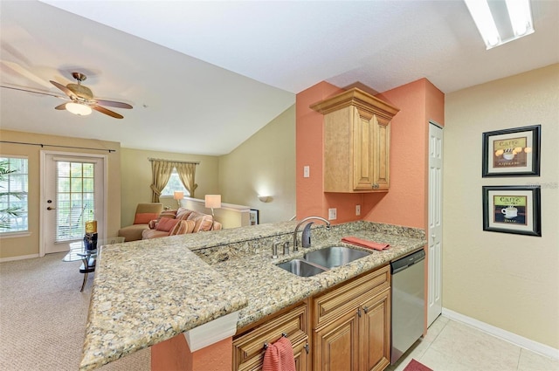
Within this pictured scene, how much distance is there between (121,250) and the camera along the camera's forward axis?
1.31 metres

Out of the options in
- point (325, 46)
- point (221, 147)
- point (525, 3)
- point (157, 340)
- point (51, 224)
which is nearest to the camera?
point (157, 340)

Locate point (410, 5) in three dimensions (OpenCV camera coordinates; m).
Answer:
(0.75, -1.03, 1.26)

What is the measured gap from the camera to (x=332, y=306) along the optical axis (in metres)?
1.26

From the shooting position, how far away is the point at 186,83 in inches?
138

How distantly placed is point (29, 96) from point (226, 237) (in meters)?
4.21

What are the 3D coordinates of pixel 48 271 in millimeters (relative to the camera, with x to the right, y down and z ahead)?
(-3819, 1415, 3625)

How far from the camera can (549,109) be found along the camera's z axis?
6.06 ft

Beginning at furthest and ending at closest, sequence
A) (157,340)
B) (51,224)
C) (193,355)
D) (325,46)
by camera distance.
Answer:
(51,224)
(325,46)
(193,355)
(157,340)

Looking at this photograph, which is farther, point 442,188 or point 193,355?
point 442,188

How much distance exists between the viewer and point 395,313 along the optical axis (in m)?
1.70

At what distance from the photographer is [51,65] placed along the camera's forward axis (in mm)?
2652

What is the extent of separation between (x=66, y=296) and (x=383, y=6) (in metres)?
4.45

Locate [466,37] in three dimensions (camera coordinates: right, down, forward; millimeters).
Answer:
(1305, -1028, 1527)

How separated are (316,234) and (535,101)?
7.34 feet

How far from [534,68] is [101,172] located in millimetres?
7102

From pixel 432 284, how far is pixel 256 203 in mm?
4495

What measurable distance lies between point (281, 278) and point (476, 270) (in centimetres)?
222

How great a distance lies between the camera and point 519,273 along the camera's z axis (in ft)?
6.51

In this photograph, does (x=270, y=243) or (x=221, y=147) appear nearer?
(x=270, y=243)

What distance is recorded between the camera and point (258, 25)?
141 cm

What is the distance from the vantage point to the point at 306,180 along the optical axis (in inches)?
91.2

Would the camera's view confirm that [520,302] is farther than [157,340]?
Yes
